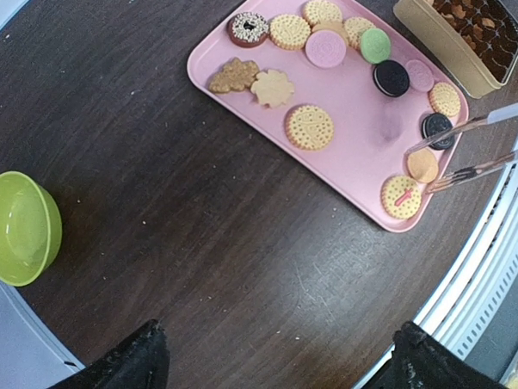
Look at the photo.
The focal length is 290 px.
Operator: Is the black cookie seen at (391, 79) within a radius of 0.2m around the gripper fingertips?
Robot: no
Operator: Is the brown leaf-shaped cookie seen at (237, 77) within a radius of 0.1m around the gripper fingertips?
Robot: no
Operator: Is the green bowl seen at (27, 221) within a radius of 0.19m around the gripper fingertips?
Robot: no
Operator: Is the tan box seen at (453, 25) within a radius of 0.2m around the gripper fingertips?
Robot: no
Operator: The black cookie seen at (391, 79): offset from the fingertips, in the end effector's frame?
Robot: right by 0.130m, up by 0.080m and forward by 0.271m
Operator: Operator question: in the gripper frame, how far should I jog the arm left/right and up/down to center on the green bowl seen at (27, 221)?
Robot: left by 0.284m and down by 0.044m
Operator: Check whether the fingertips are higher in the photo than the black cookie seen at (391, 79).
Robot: no
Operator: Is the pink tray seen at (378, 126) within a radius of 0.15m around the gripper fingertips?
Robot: no
